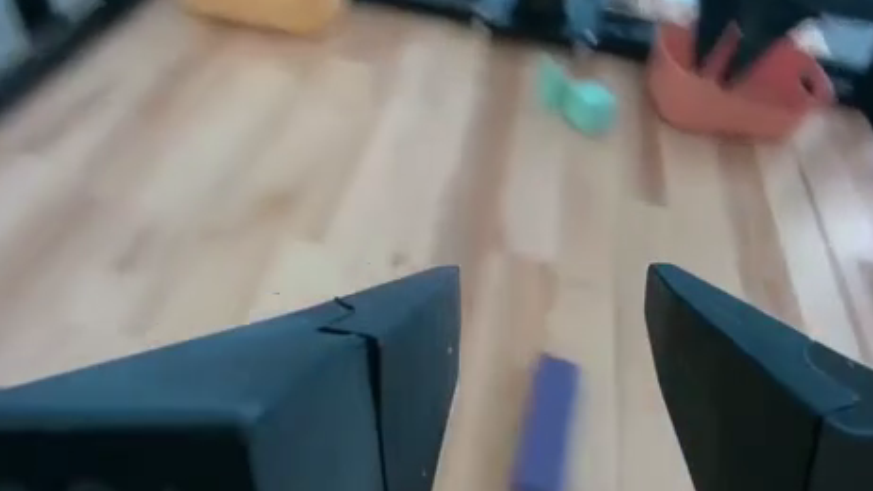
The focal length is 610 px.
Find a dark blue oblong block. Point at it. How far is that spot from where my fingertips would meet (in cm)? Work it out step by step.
Where the fingertips would meet: at (554, 294), depth ≈ 11.0 cm
Dark blue oblong block: at (539, 465), depth ≈ 30.4 cm
Forward = object depth - fingertip depth = 30.4 - 11.0 = 19.4 cm
Right of the fingertips ≈ 1.1 cm
Down from the fingertips ≈ 11.9 cm
Total distance = √(forward² + right² + down²) = √(19.4² + 1.1² + 11.9²) = 22.8 cm
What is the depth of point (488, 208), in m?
0.447
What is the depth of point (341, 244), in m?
0.400
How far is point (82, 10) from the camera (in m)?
0.515
